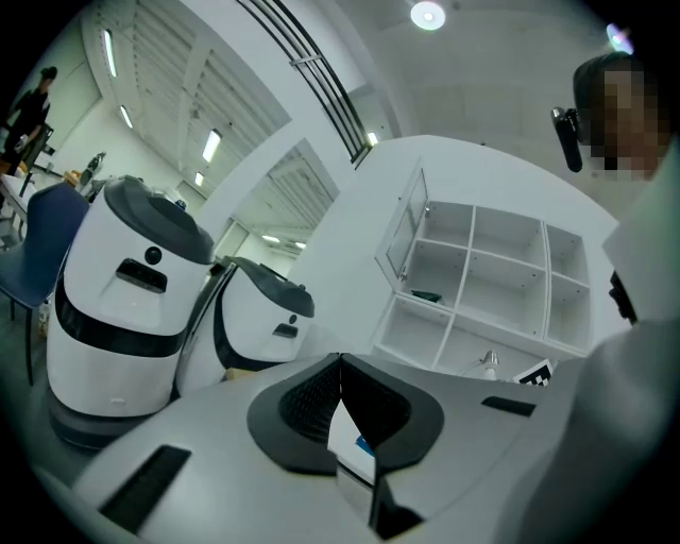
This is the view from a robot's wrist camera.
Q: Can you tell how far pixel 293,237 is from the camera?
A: Approximately 4.29 meters
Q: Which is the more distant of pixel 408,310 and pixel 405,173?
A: Pixel 405,173
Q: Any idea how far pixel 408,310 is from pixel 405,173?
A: Approximately 1.43 meters
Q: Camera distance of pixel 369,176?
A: Approximately 1.70 meters
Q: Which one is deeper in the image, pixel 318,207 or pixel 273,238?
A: Pixel 273,238
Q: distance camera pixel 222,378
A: Approximately 0.43 meters
